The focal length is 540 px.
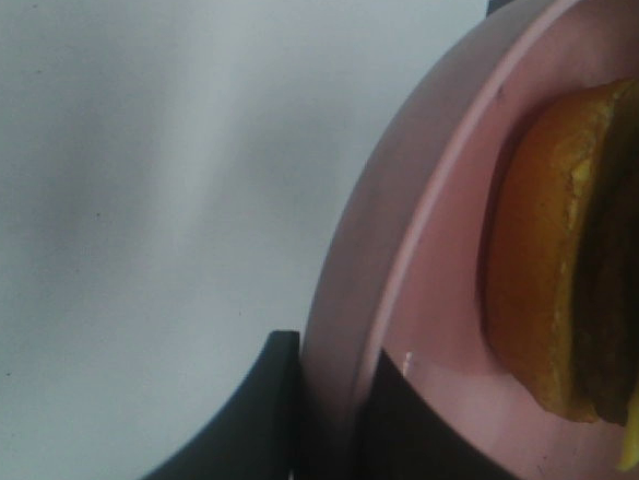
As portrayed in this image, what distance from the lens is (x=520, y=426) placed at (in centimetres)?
19.4

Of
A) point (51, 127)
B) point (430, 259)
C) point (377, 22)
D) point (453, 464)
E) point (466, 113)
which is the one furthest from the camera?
point (377, 22)

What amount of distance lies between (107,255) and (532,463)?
7.19 inches

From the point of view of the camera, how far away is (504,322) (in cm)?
16.6

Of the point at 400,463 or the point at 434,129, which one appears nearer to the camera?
the point at 400,463

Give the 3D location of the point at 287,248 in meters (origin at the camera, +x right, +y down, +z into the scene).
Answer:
(-0.017, 0.005, 0.287)

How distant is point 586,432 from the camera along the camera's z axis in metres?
0.20

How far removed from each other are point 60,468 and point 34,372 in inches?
1.64

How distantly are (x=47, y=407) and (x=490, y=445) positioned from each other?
168mm

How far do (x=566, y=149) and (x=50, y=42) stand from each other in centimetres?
18.7

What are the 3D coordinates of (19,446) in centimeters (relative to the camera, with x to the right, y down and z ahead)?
(-11.5, 7.9, 21.3)

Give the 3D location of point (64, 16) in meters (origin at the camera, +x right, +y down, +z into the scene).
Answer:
(-0.099, -0.087, 0.211)

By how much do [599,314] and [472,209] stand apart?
44mm

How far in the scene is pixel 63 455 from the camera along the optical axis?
0.735 ft

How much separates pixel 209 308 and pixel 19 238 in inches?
3.44

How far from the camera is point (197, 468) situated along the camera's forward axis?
0.224 feet

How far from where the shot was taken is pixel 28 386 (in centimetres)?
21.4

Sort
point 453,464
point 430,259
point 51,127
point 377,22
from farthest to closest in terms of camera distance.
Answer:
point 377,22 → point 51,127 → point 430,259 → point 453,464

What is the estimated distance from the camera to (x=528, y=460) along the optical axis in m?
0.20

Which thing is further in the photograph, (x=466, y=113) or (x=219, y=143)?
(x=219, y=143)

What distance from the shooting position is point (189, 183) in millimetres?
250

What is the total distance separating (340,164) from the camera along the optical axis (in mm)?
306
